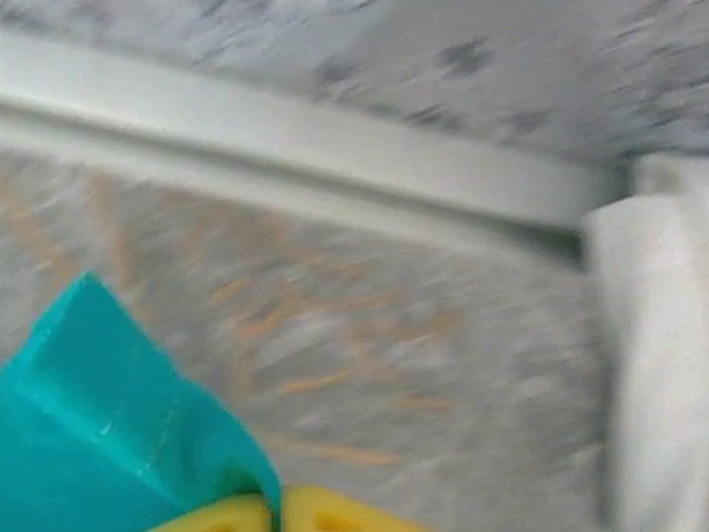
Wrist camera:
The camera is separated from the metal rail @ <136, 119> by 175 mm.
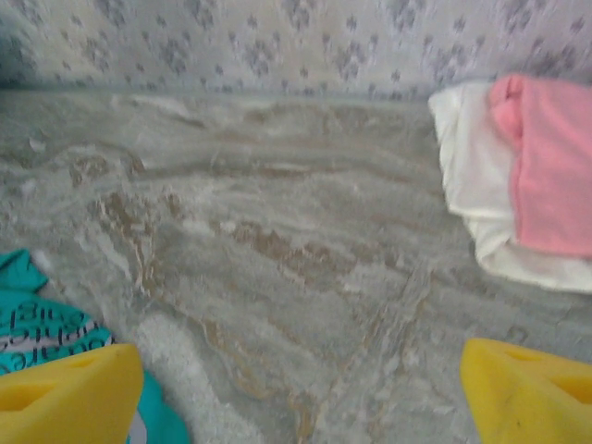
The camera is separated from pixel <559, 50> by 392 mm.
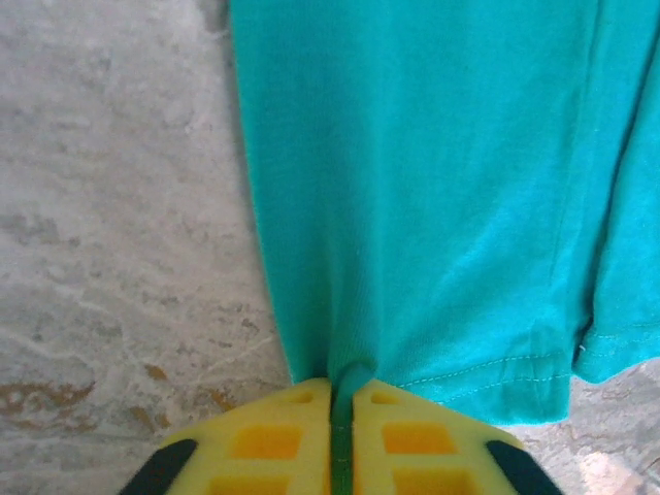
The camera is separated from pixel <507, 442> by 62 mm.
